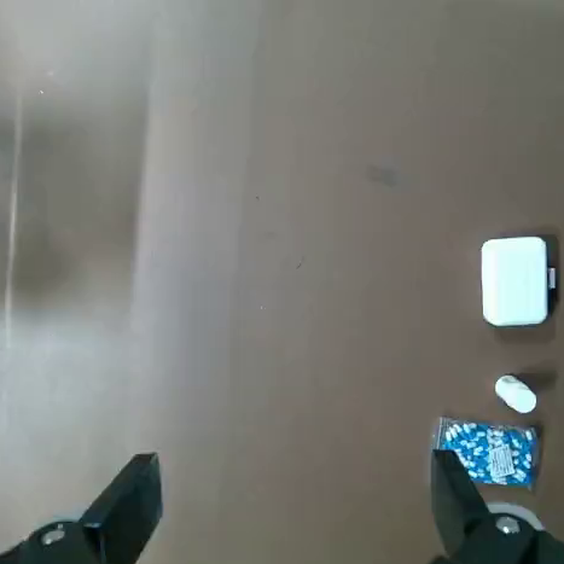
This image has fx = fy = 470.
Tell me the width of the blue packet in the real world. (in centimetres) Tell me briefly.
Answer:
Width-wise, the blue packet comes in at 7.9cm.
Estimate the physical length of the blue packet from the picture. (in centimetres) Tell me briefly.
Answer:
The actual length of the blue packet is close to 13.8cm.
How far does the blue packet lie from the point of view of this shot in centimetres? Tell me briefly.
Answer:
The z-distance from the camera to the blue packet is 62.3cm.
